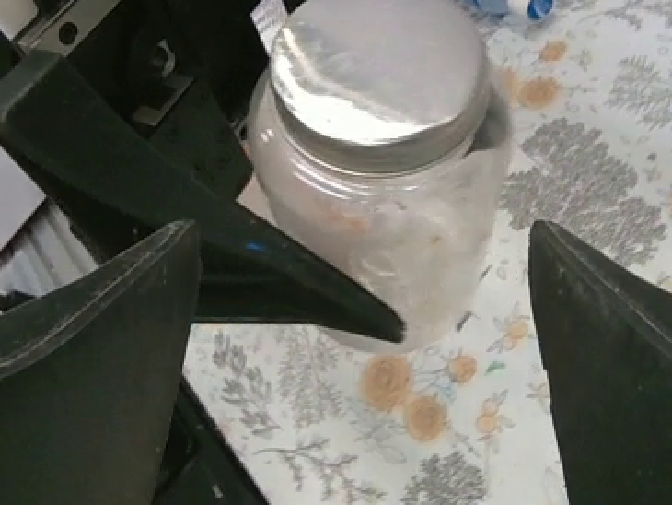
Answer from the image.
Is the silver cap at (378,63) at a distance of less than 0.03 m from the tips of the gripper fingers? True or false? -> false
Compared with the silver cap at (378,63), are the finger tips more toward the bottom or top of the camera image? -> bottom
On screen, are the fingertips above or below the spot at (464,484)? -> above
